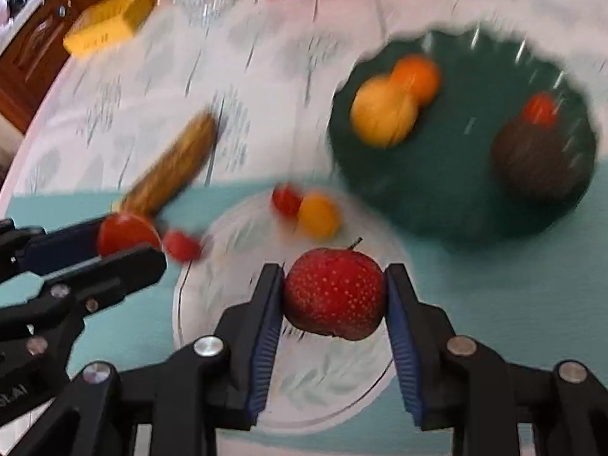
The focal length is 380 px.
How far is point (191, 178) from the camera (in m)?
0.37
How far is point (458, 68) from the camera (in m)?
0.36
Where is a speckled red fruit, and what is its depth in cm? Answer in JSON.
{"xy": [334, 293], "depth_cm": 10.5}
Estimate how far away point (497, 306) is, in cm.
24.7
